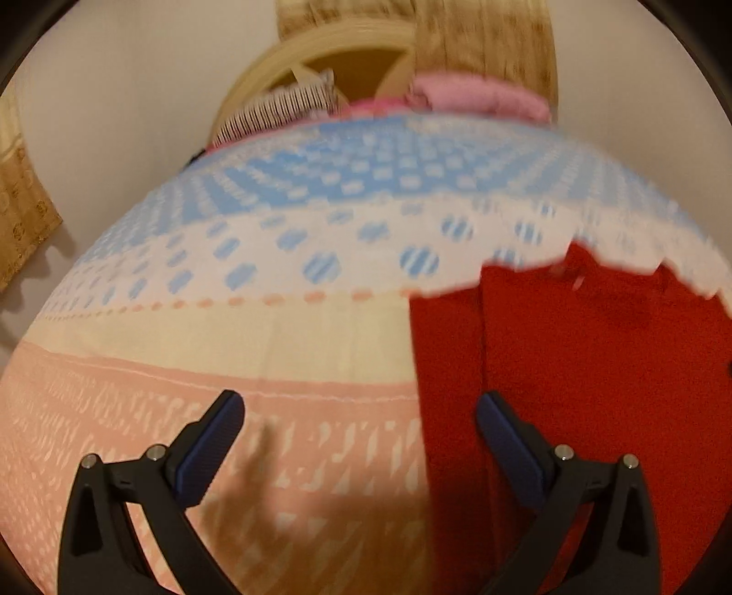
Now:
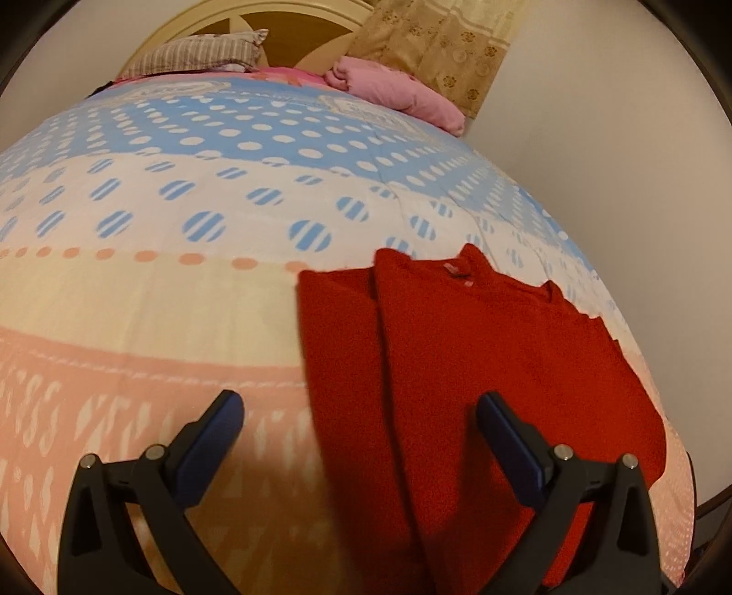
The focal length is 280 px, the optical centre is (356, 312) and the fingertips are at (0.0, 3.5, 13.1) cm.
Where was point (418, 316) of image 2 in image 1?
[522, 325]
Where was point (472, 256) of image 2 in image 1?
[578, 255]
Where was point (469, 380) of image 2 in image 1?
[568, 379]
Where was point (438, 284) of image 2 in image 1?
[542, 289]
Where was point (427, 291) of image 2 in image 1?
[531, 298]
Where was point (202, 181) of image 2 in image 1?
[314, 228]
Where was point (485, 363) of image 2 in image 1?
[585, 361]
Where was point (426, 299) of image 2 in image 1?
[530, 306]
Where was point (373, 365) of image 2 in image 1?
[477, 375]
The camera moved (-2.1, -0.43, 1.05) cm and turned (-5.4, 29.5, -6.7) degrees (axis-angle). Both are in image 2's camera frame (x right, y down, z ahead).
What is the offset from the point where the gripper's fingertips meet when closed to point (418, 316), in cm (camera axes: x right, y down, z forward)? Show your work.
Same point in image 1: (522, 325)
Lens distortion: too large to triangulate
Depth by eye ≈ 15.5 cm
Right of the camera = (x - centre x) · depth / focal length = (418 - 356) · 15.5 / 280 = 3.4 cm
Down from the camera = (y - centre y) · depth / focal length = (316 - 312) · 15.5 / 280 = 0.2 cm
From the fingertips = (right, down, depth) - fingertips = (3.4, 0.2, 15.5) - (0.0, 3.5, 13.1) = (3.4, -3.3, 2.4) cm
Would the fingertips close on that exact spot? no
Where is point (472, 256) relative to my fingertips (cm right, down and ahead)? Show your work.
Same point in image 1: (578, 255)
Lens distortion: too large to triangulate
Depth by eye ≈ 22.5 cm
Right of the camera ≈ 10.1 cm
Down from the camera ≈ -4.8 cm
From the fingertips = (right, down, depth) - fingertips = (10.1, -4.8, 22.5) - (0.0, 3.5, 13.1) = (10.1, -8.3, 9.4) cm
Would the fingertips close on that exact spot? no
